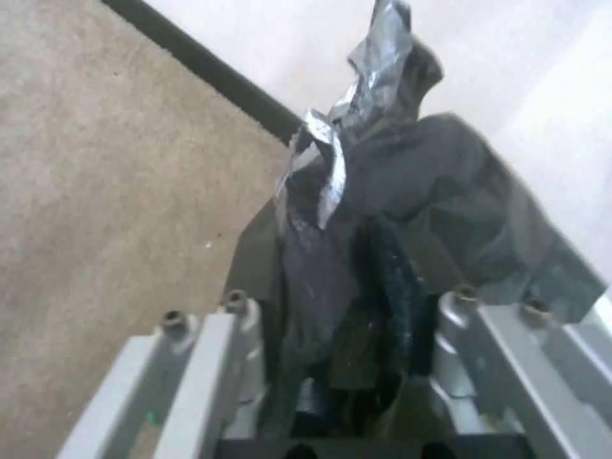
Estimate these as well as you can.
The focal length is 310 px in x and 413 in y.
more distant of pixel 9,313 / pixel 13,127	pixel 13,127
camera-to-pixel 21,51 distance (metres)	0.55
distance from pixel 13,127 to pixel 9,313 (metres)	0.25
